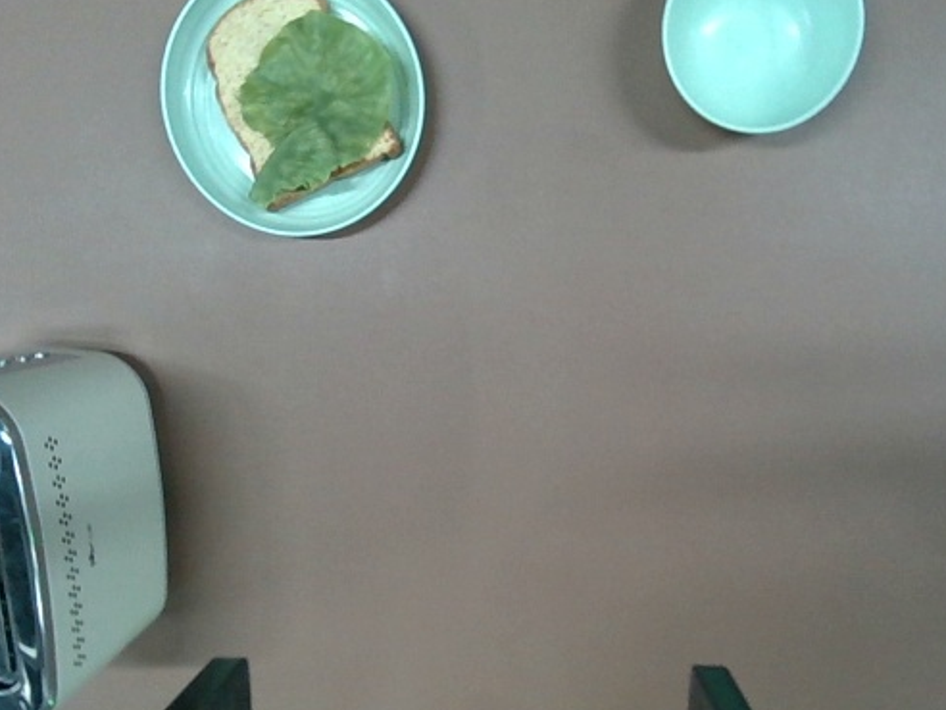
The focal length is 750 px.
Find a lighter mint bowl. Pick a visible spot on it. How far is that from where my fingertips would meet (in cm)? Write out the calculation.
Where the fingertips would meet: pixel (470, 705), depth: about 16.4 cm
Lighter mint bowl: pixel (762, 29), depth: about 54.2 cm
Forward = object depth - fingertip depth = 54.2 - 16.4 = 37.8 cm
Right of the fingertips: about 19.0 cm
Down from the fingertips: about -35.1 cm
Distance = sqrt(forward^2 + right^2 + down^2) = sqrt(37.8^2 + 19.0^2 + (-35.1)^2) = 55.0 cm
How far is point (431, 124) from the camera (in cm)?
57.4
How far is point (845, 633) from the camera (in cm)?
64.8
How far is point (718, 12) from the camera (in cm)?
53.8
